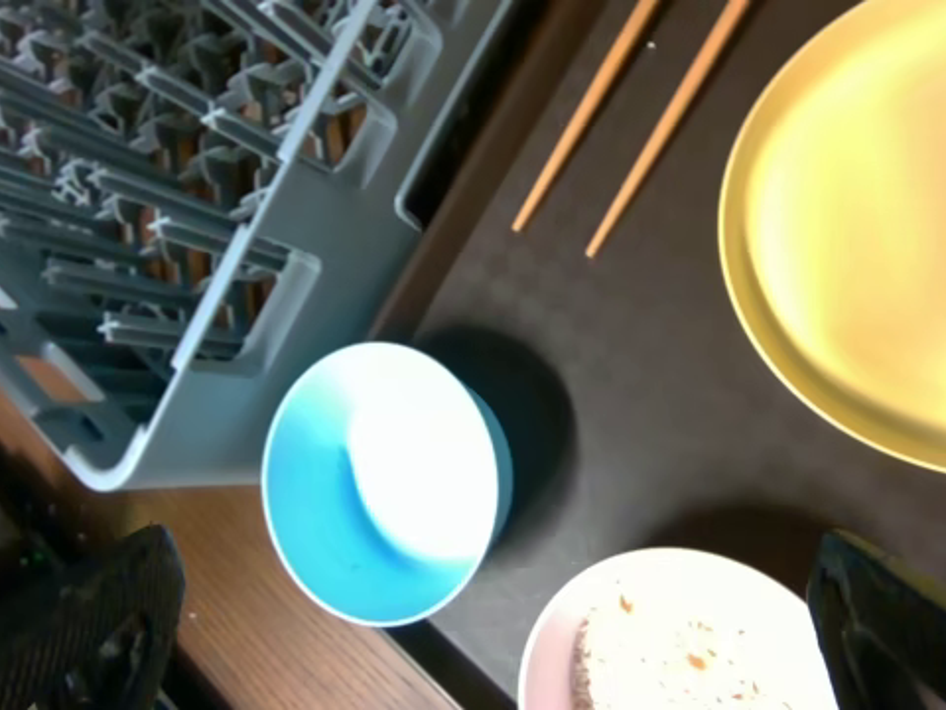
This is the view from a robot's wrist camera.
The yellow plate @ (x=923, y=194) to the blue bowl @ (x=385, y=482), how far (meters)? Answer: approx. 0.263 m
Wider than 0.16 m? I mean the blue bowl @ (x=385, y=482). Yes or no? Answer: no
